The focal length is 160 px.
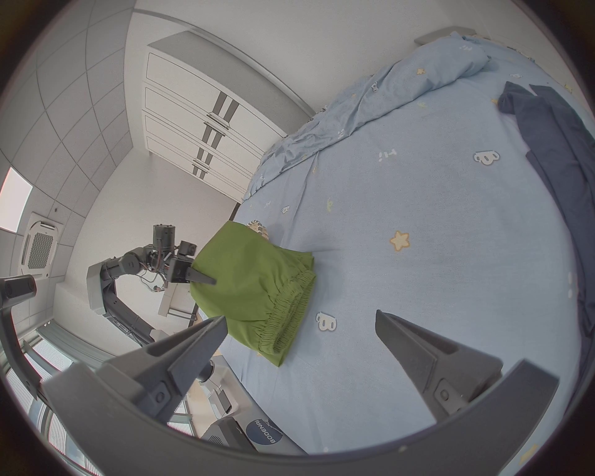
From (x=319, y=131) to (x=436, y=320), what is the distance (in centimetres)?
73.8

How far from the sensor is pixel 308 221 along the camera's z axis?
47.4 centimetres

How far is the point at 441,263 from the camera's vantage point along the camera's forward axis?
18.1 centimetres

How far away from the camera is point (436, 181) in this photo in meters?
0.225

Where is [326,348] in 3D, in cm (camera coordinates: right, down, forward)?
(5.4, 19.8, 25.5)

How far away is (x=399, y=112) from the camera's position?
0.367m

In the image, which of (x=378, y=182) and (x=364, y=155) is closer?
(x=378, y=182)

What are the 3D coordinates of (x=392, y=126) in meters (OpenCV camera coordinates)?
(0.279, -0.328, 0.368)

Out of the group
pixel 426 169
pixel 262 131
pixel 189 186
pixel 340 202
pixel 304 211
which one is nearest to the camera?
pixel 426 169

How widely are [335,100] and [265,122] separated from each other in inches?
28.90

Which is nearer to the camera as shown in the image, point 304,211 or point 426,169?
point 426,169

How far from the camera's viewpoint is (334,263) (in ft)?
1.095

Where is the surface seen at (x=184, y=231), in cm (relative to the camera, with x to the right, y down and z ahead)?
(-204.7, -13.9, 256.5)

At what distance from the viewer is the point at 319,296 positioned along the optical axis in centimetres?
32.2

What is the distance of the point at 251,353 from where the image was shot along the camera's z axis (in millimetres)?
393

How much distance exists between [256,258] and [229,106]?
1386mm

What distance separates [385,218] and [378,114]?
1.372ft

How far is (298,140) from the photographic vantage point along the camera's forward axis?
2.397ft

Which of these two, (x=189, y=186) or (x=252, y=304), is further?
(x=189, y=186)

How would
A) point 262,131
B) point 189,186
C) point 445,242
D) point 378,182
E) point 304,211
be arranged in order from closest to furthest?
point 445,242 < point 378,182 < point 304,211 < point 262,131 < point 189,186

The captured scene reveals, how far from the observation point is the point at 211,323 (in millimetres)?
78

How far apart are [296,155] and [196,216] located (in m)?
2.693

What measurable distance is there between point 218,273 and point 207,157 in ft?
6.320
